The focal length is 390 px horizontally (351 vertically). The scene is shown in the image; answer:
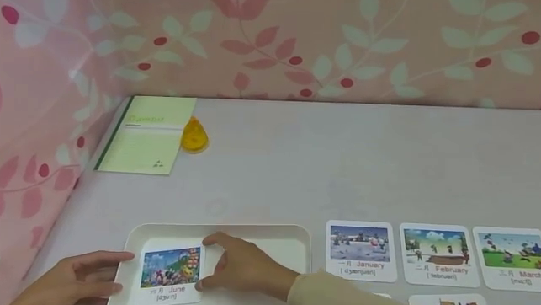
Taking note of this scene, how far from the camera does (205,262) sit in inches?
23.20

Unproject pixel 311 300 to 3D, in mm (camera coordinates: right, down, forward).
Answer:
(43, 173, 418)

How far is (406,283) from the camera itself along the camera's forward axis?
1.795 ft

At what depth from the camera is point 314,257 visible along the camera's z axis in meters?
0.577

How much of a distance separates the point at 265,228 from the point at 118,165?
0.311 meters

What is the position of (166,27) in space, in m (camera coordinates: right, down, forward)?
(-0.180, -0.239, 0.675)

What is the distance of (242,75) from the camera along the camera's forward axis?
2.470 feet

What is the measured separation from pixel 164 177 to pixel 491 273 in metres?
0.532

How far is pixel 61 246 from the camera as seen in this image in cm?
61.8

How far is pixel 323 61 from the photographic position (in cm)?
70.6

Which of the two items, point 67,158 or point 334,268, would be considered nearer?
point 334,268

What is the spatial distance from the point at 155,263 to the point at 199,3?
0.456m

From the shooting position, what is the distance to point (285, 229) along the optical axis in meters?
0.593

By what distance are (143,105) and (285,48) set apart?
0.332 m

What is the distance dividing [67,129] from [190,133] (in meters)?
0.208

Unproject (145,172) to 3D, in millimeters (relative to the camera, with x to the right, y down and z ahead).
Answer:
(-223, 38, 703)

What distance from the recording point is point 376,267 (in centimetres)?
56.6

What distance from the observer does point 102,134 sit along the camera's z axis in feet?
2.504

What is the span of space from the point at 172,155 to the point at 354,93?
37.2cm
